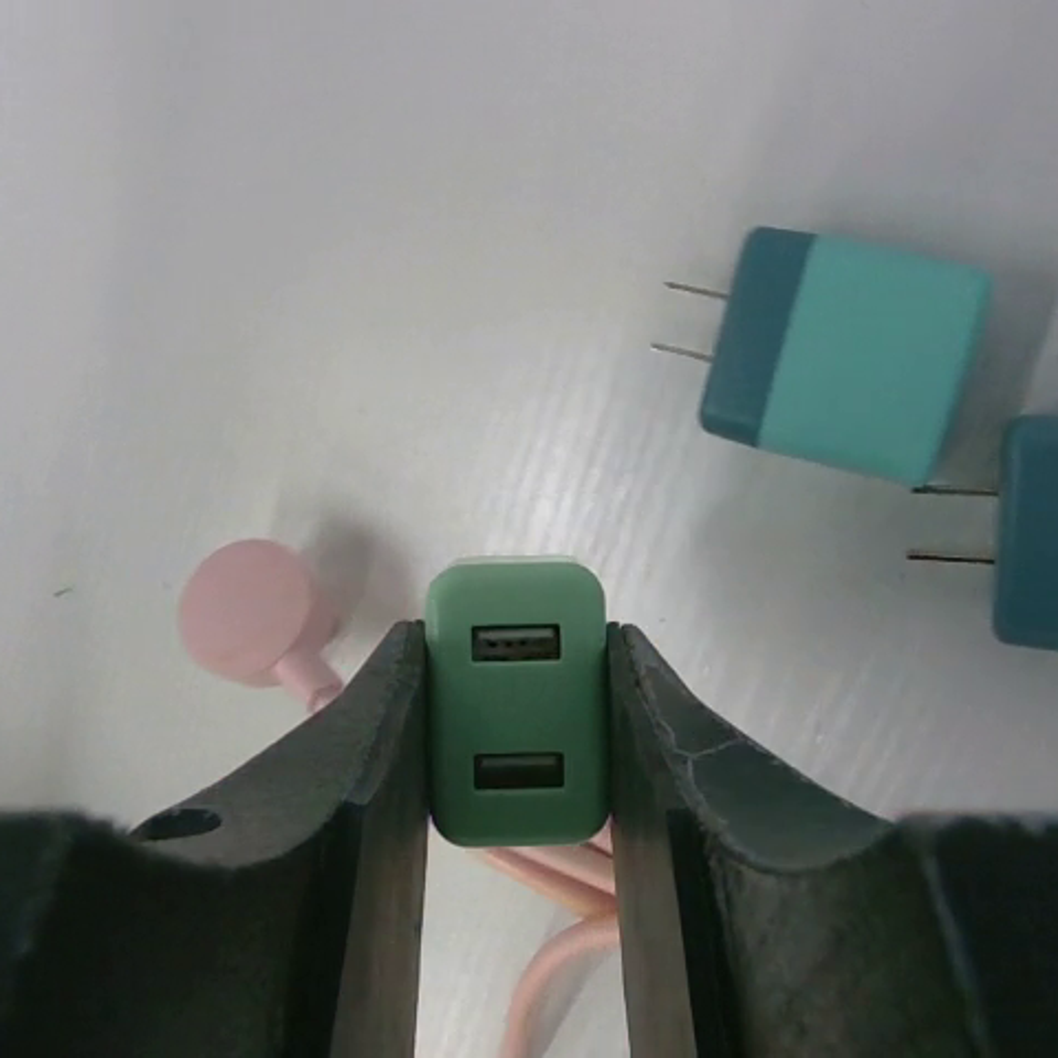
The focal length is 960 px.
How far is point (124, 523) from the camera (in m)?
0.301
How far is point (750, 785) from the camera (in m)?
0.083
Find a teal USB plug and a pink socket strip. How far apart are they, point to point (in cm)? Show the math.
Teal USB plug: pixel (512, 607), depth ≈ 13.1 cm
Pink socket strip: pixel (258, 622), depth ≈ 23.7 cm
Offset in the image plane ≈ 6.6 cm
Depth offset = 23.7 - 13.1 = 10.6 cm
Straight-line distance = √(offset in the image plane² + depth offset²) = √(6.6² + 10.6²) = 12.5 cm
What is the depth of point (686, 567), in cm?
21.8
